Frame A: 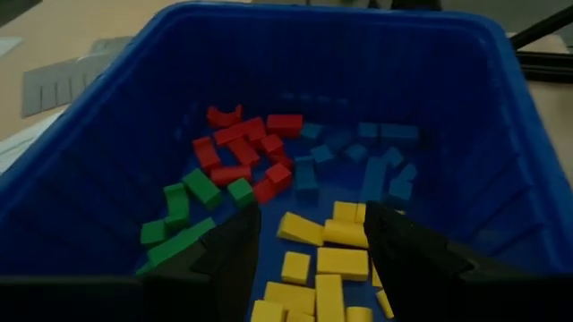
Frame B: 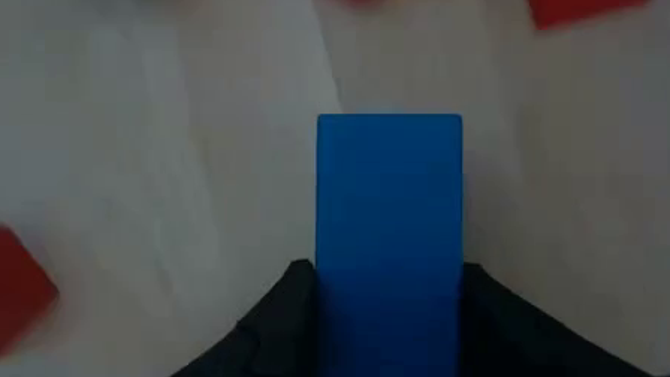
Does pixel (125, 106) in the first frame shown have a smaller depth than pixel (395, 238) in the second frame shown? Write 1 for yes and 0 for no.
0

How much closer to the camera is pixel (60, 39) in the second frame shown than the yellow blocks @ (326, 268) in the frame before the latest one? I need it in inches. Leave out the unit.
7.5

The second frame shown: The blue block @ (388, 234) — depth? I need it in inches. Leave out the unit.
3.7

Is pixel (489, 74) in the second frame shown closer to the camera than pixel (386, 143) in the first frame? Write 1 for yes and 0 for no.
1

